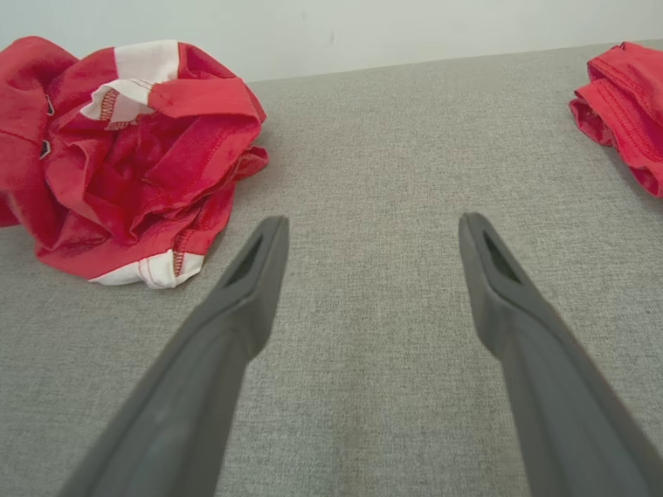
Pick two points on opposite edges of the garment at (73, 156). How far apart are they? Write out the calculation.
Real size ≈ 12.8 cm
Edge pixels: (35, 241), (124, 46)
Apparent size = √((124 - 35)² + (241 - 46)²) = 214 px
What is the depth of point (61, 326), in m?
0.22
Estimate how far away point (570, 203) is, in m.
0.23
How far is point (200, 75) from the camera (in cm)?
28.8
